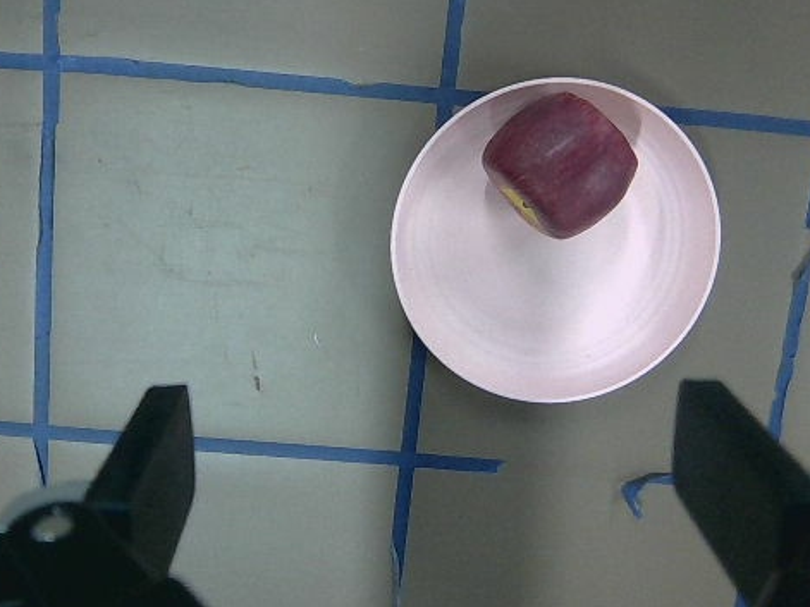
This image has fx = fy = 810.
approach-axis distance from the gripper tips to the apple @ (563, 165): 27 centimeters
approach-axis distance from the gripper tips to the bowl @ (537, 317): 34 centimeters
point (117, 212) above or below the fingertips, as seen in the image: above
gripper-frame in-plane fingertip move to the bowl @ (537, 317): right: 8 centimeters / down: 10 centimeters
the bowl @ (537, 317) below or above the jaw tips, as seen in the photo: above
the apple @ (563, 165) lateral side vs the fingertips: right
